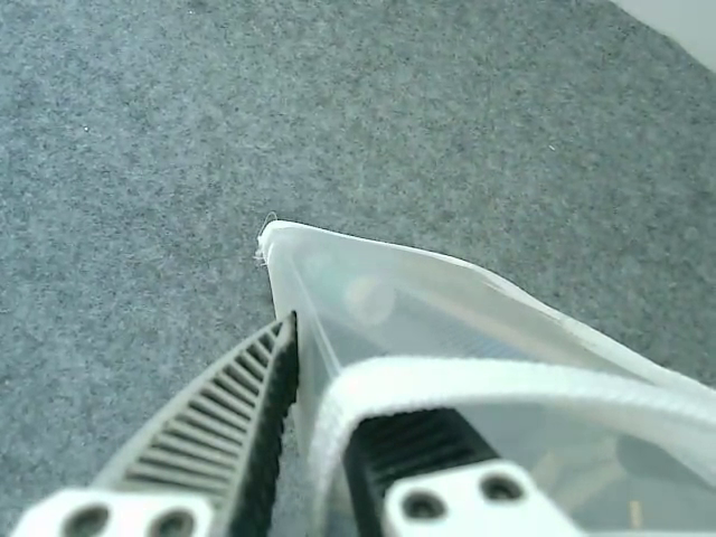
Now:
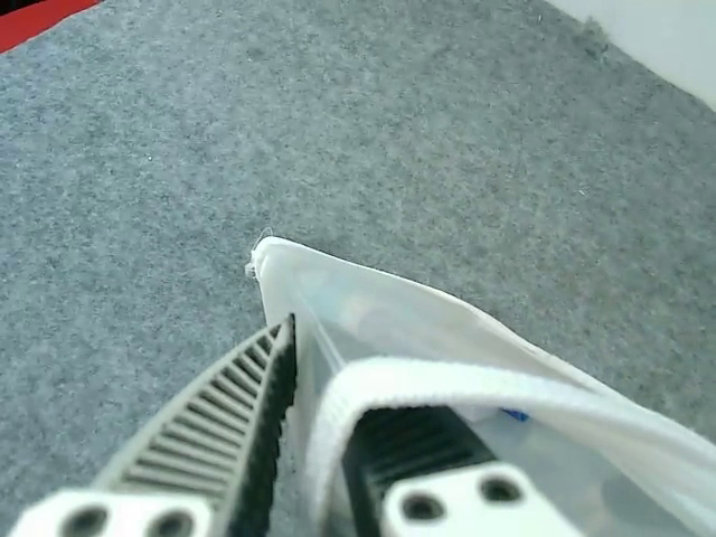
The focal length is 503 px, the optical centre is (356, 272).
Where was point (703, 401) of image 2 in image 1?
[673, 359]
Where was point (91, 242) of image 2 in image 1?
[27, 225]
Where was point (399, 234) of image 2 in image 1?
[361, 201]
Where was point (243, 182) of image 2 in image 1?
[191, 152]
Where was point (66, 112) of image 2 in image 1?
out of view
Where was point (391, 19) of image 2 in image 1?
out of view
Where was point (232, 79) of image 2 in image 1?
[172, 36]
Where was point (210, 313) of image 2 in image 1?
[163, 296]
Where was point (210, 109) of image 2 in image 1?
[151, 70]
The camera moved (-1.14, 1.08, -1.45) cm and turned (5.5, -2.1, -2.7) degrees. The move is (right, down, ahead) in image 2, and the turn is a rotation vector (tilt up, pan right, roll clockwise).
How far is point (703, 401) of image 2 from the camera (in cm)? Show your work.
Same point in image 1: (673, 359)
Lens distortion: small
Without the rotation = (673, 359) rotated by (-5.5, 2.1, 2.7) degrees = (701, 429)
Disparity in y = 429 - 401 = 28 px
Pixels from centre = 429 - 272 = 157 px
Depth = (focal length * move down - pixels from centre * move ahead) / disparity = (503 * 1.08 - 157 * (-1.45)) / 28 = (543.24 - (-227.65)) / 28 = 770.89 / 28 = 27.5 cm
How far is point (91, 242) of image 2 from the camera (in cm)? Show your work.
Same point in image 1: (27, 225)
Lens distortion: small
Without the rotation = (27, 225) rotated by (-5.5, 2.1, 2.7) degrees = (56, 259)
Disparity in x = 56 - 91 = -35 px
Pixels from centre = 56 - 356 = -300 px
Depth = (focal length * move right - pixels from centre * move ahead) / disparity = (503 * (-1.14) - (-300) * (-1.45)) / (-35) = (-573.42 - 435) / (-35) = -1008.42 / (-35) = 28.8 cm
